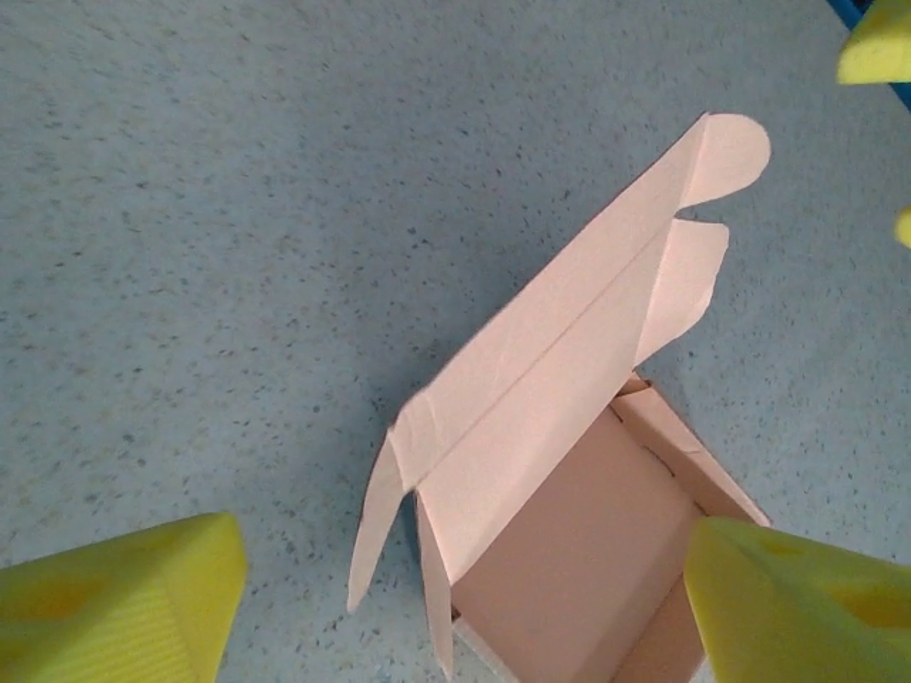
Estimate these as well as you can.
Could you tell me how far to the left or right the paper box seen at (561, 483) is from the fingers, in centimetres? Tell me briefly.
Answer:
5.3 centimetres right, approximately.
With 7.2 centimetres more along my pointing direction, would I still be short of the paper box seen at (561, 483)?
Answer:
Yes.
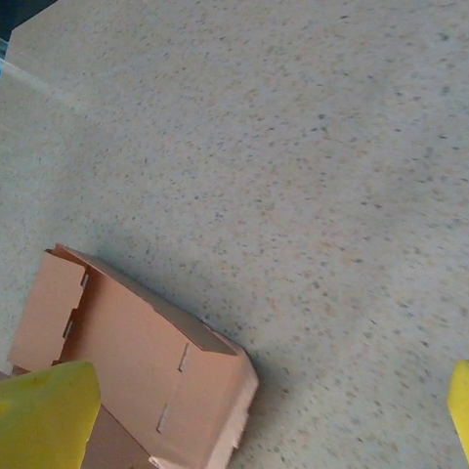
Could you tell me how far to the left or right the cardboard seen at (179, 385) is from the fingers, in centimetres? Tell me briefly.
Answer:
6.2 centimetres left, approximately.
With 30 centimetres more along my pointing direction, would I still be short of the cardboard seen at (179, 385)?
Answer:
No.
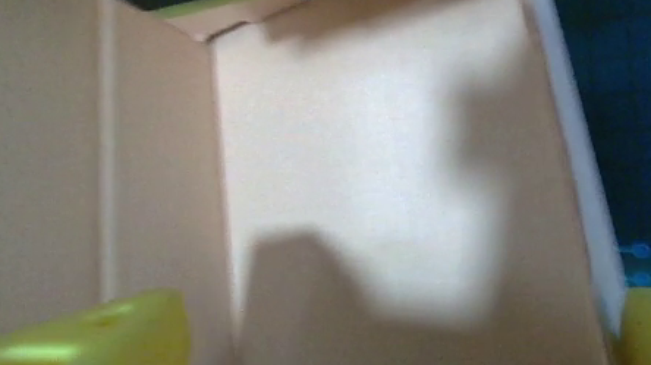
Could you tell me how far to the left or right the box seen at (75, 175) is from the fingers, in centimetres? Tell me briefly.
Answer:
7.2 centimetres left, approximately.
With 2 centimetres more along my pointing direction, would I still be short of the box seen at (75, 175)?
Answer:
Yes.
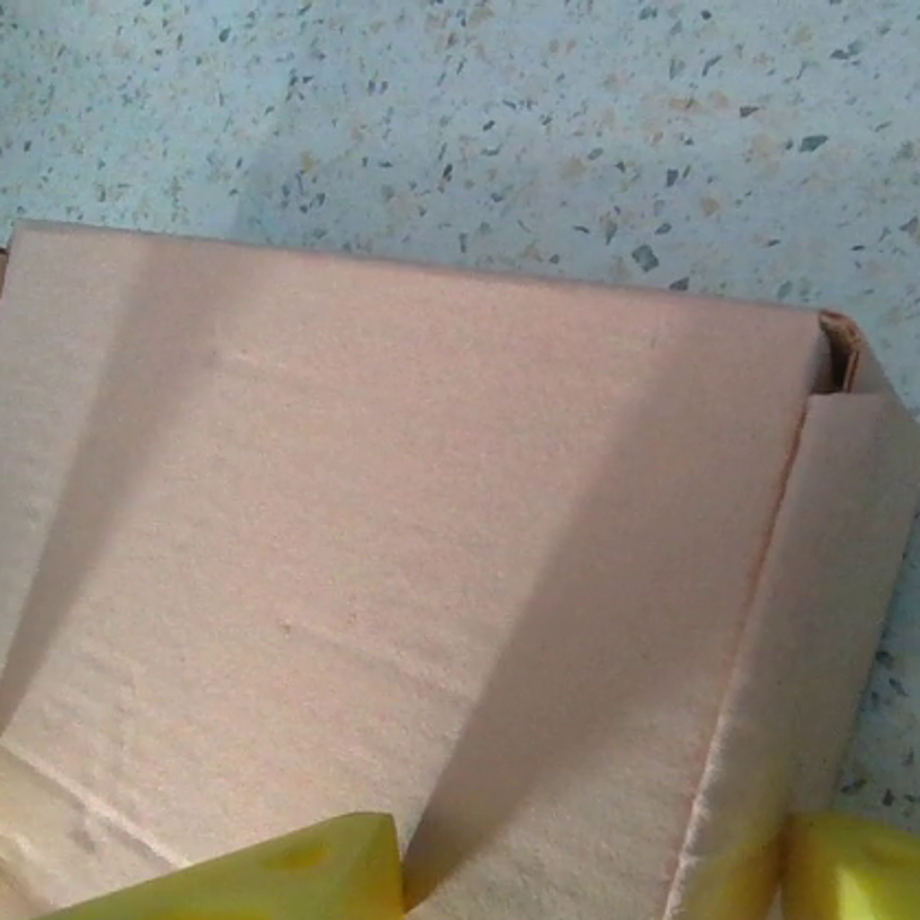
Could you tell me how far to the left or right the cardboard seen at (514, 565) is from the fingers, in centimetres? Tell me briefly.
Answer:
0.8 centimetres left, approximately.
